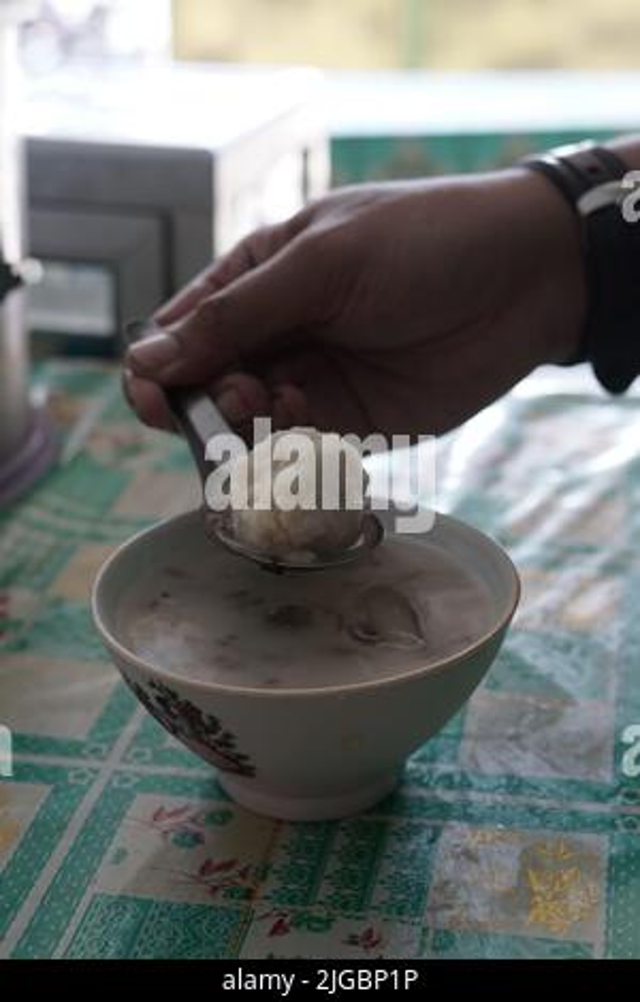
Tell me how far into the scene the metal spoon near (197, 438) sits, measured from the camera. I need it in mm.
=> 842mm
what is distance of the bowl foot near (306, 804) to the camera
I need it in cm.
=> 71.6cm
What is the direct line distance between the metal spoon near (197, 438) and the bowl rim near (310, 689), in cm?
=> 20.2cm
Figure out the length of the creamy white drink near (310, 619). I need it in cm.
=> 12.6cm
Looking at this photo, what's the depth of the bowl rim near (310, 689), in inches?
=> 26.1in
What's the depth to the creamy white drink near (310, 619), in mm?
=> 738mm
